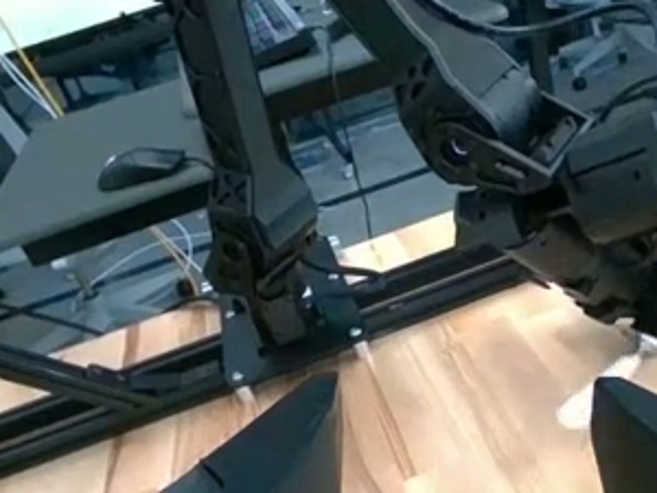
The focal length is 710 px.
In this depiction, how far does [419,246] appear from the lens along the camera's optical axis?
751 millimetres

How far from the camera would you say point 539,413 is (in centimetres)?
49.1

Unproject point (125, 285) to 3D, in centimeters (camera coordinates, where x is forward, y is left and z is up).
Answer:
(273.8, 74.0, -14.9)

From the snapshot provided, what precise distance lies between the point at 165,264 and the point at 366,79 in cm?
204.1

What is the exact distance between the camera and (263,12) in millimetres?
1126

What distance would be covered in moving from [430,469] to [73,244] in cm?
66.8

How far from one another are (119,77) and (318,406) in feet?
11.039

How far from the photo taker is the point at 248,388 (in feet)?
1.998

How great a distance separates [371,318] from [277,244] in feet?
0.430

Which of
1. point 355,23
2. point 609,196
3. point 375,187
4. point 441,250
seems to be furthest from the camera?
point 375,187

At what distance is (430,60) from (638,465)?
34.2 cm

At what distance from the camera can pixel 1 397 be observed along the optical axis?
720 millimetres

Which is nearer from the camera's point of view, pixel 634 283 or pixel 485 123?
pixel 485 123

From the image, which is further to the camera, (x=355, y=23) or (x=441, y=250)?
(x=441, y=250)

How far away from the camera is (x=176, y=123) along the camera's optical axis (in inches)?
46.43

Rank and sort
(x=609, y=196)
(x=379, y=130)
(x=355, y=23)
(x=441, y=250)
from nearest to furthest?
(x=609, y=196) → (x=355, y=23) → (x=441, y=250) → (x=379, y=130)

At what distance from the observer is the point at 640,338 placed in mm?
503

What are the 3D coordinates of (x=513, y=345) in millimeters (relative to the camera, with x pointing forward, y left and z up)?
(565, -152, -81)

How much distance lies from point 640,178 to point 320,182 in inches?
115.35

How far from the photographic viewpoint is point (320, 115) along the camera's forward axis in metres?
3.709

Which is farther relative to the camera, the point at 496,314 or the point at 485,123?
the point at 496,314

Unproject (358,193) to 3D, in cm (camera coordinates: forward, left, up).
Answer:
(302.3, -13.4, 22.1)

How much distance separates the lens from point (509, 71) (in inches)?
16.10
